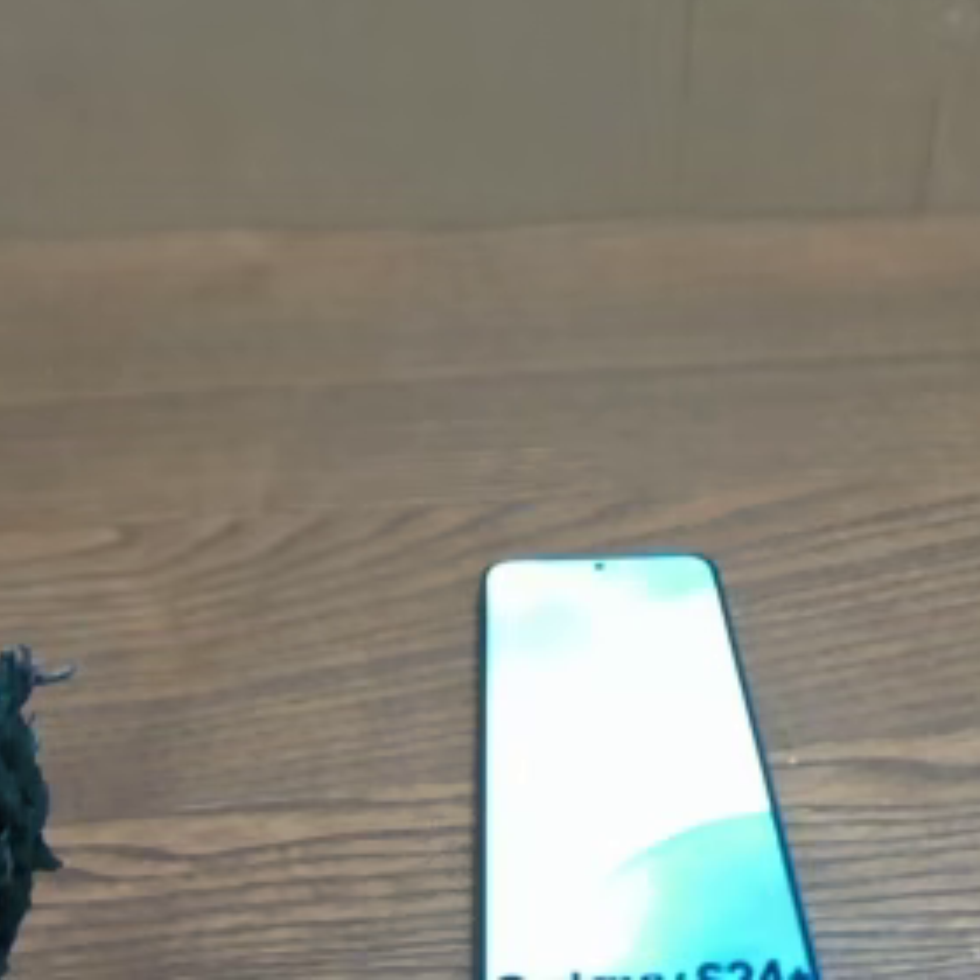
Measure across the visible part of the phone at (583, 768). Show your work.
Actual size ≈ 7.3 cm
Endpoints: (484, 768), (764, 768)
Apparent size = 764 - 484 = 280 px
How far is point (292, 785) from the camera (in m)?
0.297
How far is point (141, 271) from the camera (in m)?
0.561
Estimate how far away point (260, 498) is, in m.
0.402
